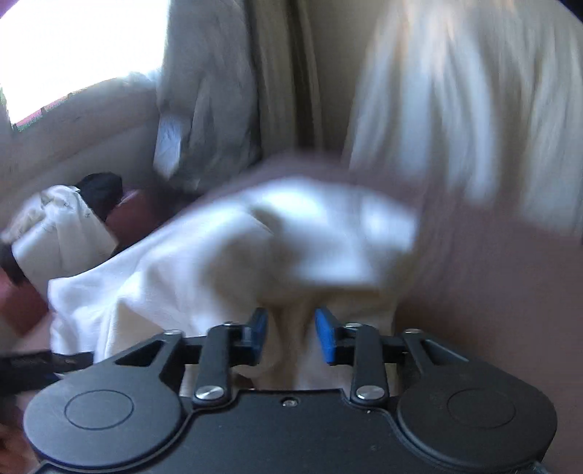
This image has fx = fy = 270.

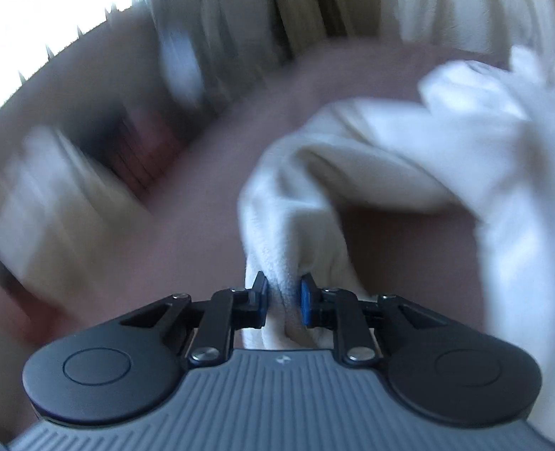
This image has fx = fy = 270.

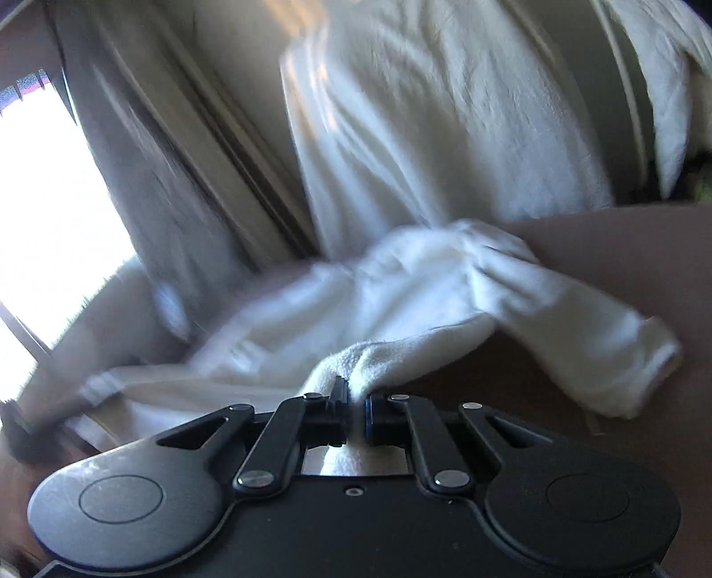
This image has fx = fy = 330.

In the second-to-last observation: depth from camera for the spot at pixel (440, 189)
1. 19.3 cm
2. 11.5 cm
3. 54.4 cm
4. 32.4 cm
1
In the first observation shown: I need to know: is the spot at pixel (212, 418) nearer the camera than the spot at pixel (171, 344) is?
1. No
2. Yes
2
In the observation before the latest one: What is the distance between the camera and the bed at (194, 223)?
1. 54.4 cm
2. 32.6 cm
2
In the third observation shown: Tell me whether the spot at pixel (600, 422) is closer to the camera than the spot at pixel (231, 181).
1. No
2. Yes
2
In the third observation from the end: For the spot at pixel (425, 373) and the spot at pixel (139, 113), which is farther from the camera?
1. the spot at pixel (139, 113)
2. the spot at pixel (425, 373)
1
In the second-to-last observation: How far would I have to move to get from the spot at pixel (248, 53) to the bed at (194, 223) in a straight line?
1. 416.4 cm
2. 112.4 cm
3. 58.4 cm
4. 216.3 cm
3
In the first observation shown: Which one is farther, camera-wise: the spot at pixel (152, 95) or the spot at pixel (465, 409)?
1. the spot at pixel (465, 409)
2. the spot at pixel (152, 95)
2
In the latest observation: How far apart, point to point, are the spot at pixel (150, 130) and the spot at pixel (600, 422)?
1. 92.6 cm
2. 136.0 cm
2
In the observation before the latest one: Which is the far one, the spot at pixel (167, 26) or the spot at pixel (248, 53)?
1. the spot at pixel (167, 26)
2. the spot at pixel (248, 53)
2
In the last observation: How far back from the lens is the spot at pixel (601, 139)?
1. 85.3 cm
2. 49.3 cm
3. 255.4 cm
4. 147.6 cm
2
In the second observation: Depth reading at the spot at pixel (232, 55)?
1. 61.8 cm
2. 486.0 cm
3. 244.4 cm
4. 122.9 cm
1
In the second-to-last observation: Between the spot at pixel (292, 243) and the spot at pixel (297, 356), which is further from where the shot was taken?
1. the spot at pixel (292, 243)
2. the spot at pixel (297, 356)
1
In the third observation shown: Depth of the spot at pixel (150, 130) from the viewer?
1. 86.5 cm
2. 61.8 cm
1
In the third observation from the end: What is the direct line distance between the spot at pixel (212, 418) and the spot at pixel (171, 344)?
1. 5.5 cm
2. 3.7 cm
2
